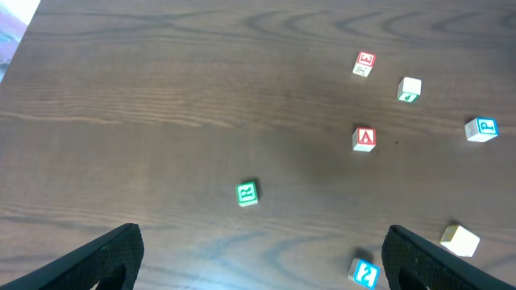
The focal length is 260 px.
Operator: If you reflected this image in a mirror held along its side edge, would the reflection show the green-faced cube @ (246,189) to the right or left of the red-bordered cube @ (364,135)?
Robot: right
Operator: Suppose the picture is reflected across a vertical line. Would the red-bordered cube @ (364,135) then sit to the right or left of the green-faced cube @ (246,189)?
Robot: left
